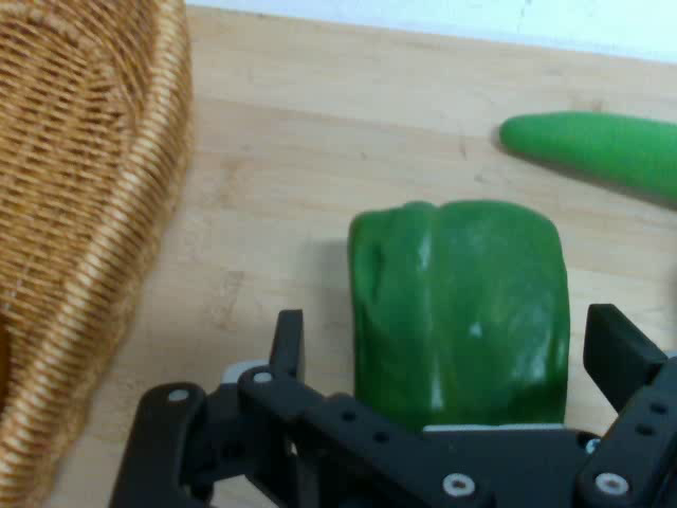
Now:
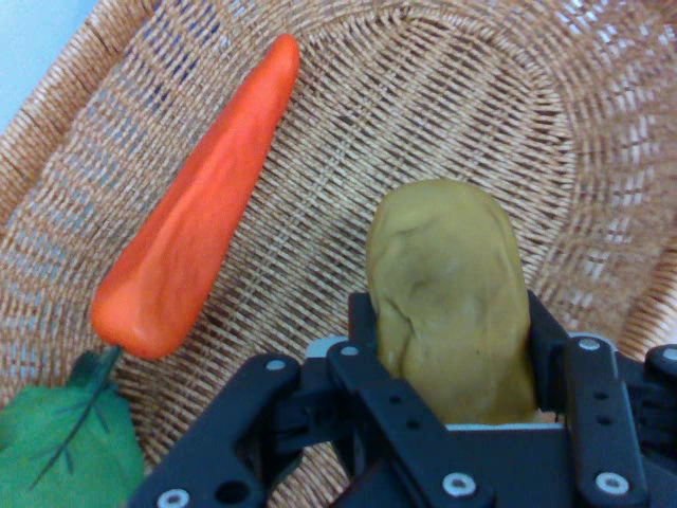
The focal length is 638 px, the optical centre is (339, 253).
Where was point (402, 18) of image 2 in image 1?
out of view
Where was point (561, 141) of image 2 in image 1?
[115, 117]
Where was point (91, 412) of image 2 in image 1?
out of view
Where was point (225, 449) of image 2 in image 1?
on the gripper
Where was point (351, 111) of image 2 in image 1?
out of view
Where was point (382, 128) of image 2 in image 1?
out of view
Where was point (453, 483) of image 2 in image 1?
on the gripper
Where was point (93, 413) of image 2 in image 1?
out of view
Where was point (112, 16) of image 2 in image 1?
out of view
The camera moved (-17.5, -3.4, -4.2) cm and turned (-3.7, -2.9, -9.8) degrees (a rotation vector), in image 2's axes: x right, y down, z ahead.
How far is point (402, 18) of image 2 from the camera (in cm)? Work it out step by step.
Same point in image 1: out of view, so can't triangulate
Estimated depth ≈ 33.4 cm
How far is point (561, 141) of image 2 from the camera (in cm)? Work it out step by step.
Same point in image 1: (115, 117)
Lens distortion: small
Without the rotation = (115, 117) rotated by (3.7, 2.9, 9.8) degrees = (177, 42)
Shift in x = 177 - 561 = -384 px
Pixels from centre = 177 - 339 = -162 px
Depth = (focal length · move right - pixels from centre · move ahead) / shift = (638 · (-17.5) - (-162) · (-4.2)) / (-384) = (-11165 - 680.4) / (-384) = -11845.4 / (-384) = 30.8 cm
